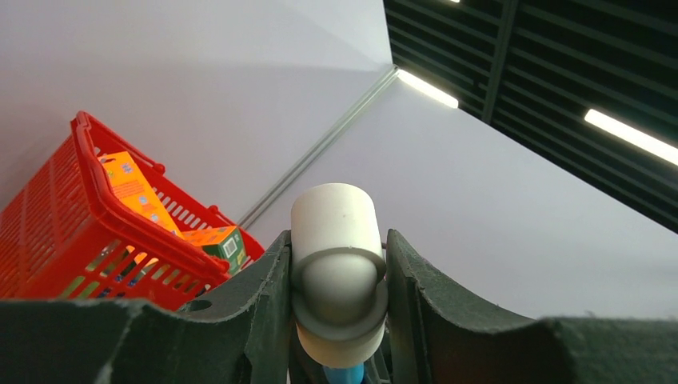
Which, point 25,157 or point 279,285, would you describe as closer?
point 279,285

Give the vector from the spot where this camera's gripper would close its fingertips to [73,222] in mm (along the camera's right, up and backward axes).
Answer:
(-271, -9, -193)

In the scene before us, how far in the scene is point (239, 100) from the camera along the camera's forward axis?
78.9 cm

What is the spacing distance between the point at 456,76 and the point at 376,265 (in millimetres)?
2847

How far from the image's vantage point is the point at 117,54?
557mm

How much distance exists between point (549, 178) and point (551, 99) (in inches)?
63.40

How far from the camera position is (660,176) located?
202.2cm

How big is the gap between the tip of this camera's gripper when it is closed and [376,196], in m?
0.866

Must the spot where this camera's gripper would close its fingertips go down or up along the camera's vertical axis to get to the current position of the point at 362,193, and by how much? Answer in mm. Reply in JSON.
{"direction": "up", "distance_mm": 18}

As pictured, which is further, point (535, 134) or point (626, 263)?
point (535, 134)

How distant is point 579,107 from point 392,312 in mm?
2570

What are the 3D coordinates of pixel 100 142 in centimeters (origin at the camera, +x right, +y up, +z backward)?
(-38.3, 8.3, -53.5)

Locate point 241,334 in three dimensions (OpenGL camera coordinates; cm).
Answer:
(-1.9, -2.5, -6.1)

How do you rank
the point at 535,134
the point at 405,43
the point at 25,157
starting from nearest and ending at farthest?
the point at 25,157, the point at 535,134, the point at 405,43

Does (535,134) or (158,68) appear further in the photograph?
(535,134)

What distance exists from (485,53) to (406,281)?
2.547 m

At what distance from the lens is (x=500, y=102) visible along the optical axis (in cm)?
256.8

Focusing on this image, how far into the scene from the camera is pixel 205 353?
5.1cm

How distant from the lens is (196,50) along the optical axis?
65.1cm

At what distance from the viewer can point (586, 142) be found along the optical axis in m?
2.211

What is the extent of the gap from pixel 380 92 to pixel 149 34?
28.39 inches

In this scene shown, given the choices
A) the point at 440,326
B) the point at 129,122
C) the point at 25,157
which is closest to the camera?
the point at 440,326

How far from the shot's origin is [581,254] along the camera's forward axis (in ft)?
2.726

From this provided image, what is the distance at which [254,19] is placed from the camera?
0.699m

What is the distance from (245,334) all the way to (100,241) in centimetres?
33.5

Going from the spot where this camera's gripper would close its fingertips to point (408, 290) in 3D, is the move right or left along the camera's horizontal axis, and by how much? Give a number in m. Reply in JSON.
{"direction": "right", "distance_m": 0.018}

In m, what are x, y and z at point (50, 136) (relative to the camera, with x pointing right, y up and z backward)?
(-0.478, 0.096, -0.554)
